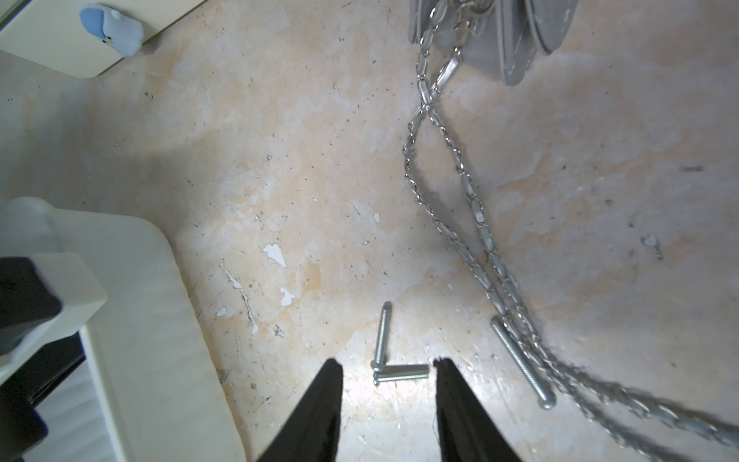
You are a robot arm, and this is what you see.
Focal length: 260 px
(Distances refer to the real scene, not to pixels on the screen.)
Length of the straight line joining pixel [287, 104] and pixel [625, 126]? Looks like 18.5 centimetres.
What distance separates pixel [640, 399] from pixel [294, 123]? About 22.6 centimetres, straight-line.
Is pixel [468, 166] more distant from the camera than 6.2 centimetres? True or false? true
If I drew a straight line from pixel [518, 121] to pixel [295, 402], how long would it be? It comes to 20.6 centimetres.
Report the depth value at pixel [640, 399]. Approximately 11.5 centimetres.
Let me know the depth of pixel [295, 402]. The camera is 17.1 centimetres from pixel [295, 402].
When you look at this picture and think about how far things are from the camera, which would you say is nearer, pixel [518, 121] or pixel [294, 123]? Going with pixel [518, 121].
